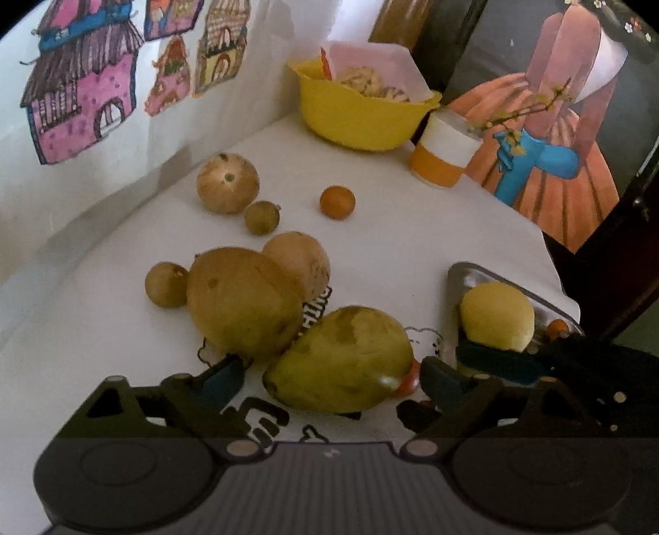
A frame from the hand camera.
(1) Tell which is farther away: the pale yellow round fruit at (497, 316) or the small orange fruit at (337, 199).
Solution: That's the small orange fruit.
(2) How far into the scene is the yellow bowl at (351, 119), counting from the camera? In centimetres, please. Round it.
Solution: Approximately 33cm.
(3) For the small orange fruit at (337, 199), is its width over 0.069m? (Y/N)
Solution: N
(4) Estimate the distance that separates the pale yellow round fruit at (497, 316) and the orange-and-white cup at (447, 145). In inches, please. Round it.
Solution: Approximately 10in.
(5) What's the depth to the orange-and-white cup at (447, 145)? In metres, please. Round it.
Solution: 0.35m, roughly.
